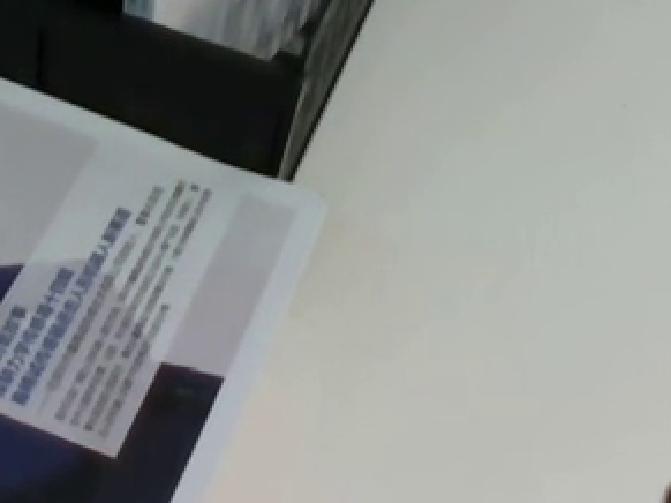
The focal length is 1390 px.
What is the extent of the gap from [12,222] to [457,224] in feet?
0.577

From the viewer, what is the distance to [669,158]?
56.9cm

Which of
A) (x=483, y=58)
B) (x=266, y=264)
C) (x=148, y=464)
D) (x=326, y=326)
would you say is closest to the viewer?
(x=148, y=464)

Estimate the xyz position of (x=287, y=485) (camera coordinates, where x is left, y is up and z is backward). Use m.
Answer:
(0.015, -0.072, -0.436)

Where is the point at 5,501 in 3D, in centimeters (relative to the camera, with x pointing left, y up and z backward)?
(8.6, -6.5, -36.1)

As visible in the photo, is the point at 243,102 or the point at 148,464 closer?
the point at 148,464

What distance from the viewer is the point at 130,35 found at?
42.6 cm

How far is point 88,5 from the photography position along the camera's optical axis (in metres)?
0.426

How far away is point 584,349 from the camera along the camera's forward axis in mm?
497

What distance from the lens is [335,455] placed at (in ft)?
1.464

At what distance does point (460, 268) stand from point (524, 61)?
12.2cm

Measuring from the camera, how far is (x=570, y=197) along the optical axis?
1.784ft

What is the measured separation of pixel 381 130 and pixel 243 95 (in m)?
0.124

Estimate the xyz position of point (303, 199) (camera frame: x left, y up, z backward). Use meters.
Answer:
(0.010, 0.017, -0.450)

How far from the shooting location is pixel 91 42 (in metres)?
0.433

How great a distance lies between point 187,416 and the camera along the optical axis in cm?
38.9

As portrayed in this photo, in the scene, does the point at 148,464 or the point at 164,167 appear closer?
the point at 148,464

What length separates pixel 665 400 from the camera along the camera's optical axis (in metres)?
0.490

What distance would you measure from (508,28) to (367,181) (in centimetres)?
11.7

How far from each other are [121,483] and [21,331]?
0.057 meters

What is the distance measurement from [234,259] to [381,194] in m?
0.109

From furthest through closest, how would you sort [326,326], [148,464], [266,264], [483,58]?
[483,58]
[326,326]
[266,264]
[148,464]
